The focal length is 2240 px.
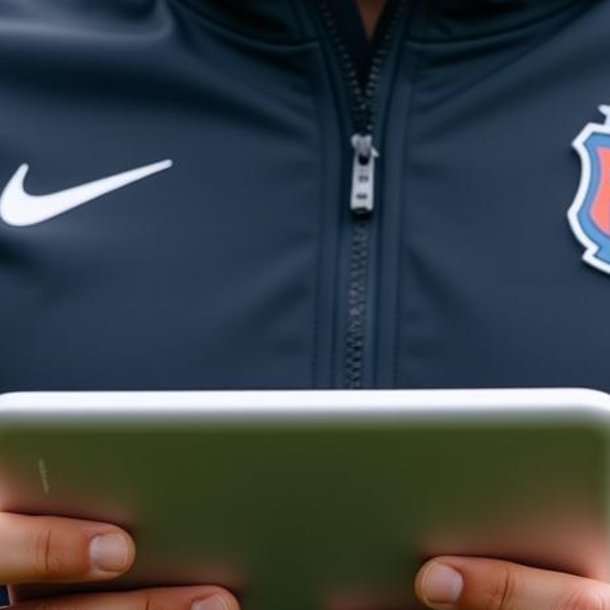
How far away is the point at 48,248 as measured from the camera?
6.64 feet

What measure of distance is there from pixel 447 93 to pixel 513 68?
0.07 m

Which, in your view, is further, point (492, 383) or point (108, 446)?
point (492, 383)

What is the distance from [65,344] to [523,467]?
64 centimetres

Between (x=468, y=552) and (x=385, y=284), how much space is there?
1.58 ft

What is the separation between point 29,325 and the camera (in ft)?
6.56

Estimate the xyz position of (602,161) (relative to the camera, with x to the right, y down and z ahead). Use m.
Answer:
(0.27, -0.13, 2.05)

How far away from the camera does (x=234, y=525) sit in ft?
5.00

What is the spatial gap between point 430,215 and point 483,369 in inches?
6.2

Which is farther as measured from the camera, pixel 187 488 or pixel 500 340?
pixel 500 340

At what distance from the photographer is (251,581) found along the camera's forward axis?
1.57m

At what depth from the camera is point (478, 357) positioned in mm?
1942

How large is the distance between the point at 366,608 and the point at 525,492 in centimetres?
18

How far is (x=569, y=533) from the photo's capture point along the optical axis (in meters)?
1.50

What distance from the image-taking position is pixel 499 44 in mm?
2095

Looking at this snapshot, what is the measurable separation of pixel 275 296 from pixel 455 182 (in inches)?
7.9

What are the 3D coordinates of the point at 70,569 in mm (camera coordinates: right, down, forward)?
(-156, 177, 1494)

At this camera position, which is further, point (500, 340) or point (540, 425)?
point (500, 340)

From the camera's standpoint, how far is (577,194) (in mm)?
2031

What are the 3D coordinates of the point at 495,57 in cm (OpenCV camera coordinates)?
(18, -23, 209)

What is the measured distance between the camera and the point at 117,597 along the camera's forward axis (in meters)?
1.54
